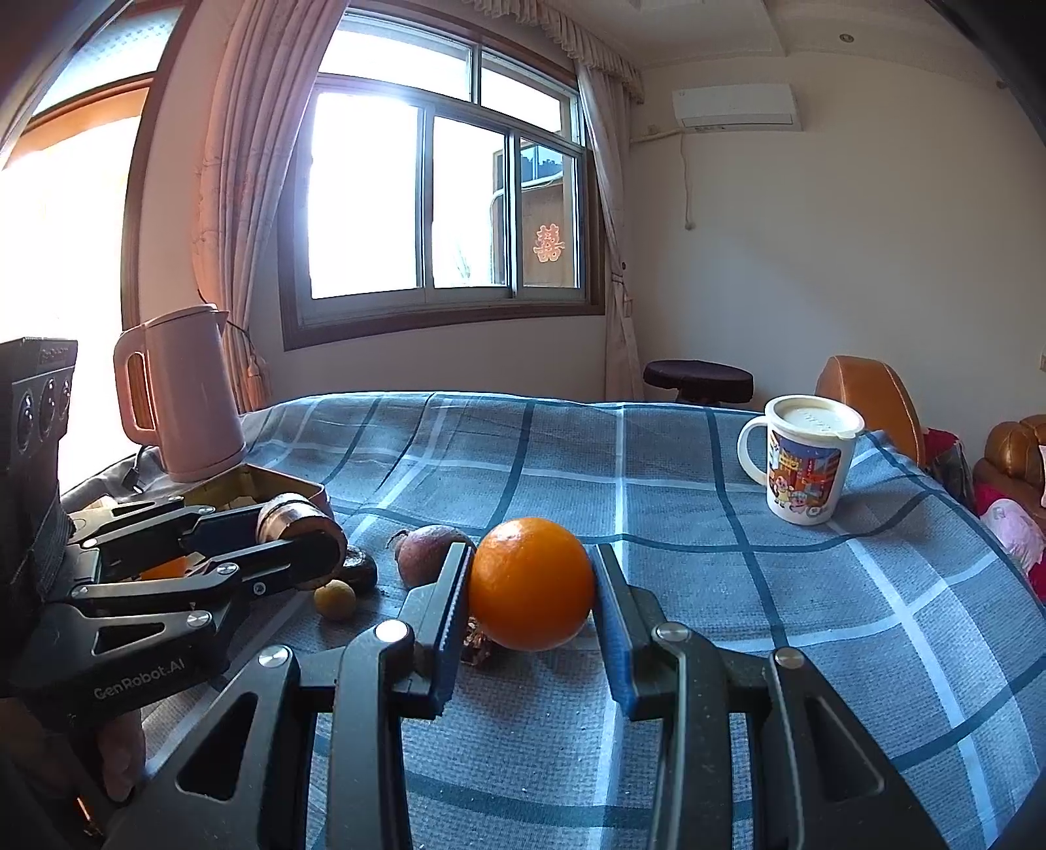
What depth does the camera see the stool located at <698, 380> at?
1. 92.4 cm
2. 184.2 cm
2
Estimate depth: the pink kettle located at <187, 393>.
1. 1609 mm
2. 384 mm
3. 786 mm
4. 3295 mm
2
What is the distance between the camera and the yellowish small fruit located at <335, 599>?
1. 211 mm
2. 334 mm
1
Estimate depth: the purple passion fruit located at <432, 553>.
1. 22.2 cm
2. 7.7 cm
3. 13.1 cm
1
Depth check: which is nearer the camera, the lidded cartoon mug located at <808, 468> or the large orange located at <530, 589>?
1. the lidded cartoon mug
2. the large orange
2
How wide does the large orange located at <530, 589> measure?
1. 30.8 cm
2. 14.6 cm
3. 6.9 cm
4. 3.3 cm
4
